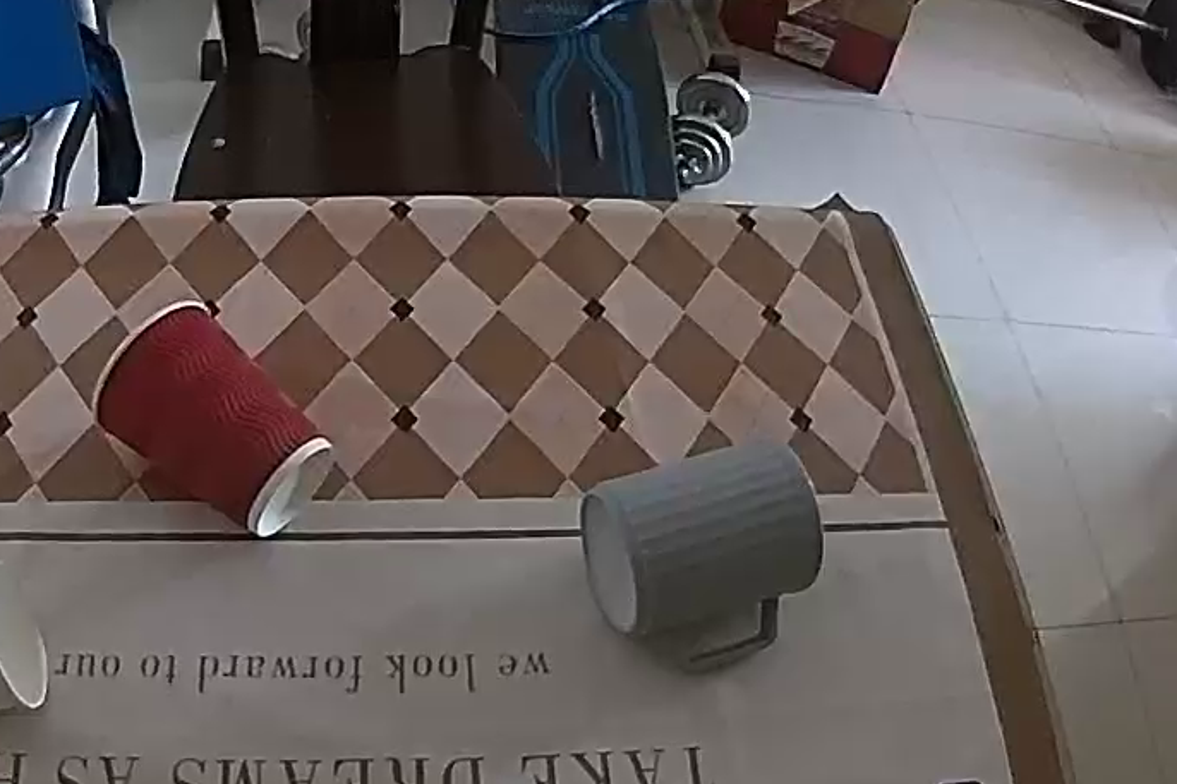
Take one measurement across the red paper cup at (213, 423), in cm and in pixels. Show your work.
Real size ≈ 7.7 cm
Edge pixels: (161, 476), (264, 373)
Size in the image = sqrt((264 - 161)^2 + (476 - 373)^2) = 146 px
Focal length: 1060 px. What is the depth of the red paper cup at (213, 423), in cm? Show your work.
Distance from the camera = focal length * real size / size in the image = 1060 * 7.7 / 146 = 55.9 cm
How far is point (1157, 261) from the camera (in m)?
1.882
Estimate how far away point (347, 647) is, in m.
0.542
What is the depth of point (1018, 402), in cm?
162.3
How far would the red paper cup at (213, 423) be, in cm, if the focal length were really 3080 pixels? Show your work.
Distance from the camera = focal length * real size / size in the image = 3080 * 7.7 / 146 = 162.4 cm
